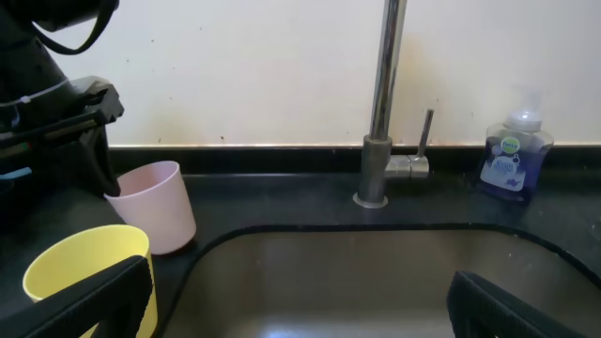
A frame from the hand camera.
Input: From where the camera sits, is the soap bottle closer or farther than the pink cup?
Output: farther
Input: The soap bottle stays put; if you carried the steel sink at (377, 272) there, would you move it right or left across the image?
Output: right
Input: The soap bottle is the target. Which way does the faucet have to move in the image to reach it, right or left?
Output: right
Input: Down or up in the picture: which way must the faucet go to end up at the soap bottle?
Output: down
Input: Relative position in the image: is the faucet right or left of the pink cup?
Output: right
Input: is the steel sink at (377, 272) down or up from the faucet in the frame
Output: down
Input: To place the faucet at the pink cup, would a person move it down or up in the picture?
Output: down
